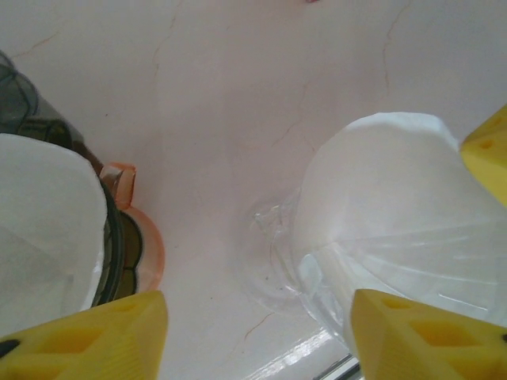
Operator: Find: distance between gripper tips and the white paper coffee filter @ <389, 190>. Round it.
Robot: 10 cm.
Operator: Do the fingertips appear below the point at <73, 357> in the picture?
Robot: No.
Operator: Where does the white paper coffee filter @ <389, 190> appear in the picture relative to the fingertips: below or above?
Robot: Above.
